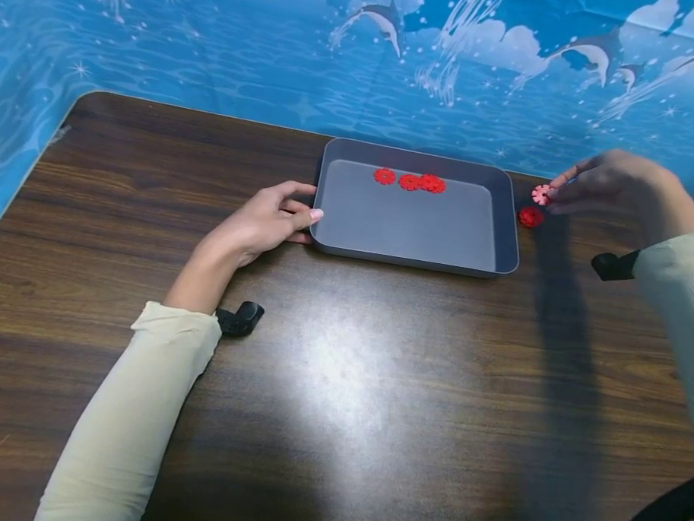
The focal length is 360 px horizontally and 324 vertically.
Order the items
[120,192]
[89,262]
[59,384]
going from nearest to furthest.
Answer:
[59,384], [89,262], [120,192]

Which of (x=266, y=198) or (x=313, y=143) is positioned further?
(x=313, y=143)

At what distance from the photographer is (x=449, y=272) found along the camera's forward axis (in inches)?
18.72

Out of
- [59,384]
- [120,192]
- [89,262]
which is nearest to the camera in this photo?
[59,384]

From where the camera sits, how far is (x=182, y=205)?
0.455 meters

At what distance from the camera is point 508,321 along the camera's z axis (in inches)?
18.17

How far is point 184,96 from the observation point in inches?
19.64

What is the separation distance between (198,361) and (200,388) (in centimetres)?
5.8

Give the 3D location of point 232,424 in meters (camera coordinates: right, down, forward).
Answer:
(-0.115, 0.184, 0.363)

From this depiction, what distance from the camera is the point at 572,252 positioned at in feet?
1.704

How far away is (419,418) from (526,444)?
128 millimetres

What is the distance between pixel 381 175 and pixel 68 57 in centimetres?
43.1

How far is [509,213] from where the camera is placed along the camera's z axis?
52.6 cm

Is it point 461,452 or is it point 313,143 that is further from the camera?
point 313,143

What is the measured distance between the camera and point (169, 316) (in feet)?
1.025

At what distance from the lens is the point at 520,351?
0.445 m

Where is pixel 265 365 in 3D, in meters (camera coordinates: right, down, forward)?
(-0.088, 0.126, 0.389)

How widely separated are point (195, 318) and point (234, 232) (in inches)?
3.73

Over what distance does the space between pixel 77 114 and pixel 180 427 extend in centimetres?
47.3

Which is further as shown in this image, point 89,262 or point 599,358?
point 599,358

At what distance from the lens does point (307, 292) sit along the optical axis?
0.432m

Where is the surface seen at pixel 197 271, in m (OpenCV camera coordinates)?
(-0.135, 0.011, 0.326)

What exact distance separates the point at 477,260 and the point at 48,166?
56.7cm
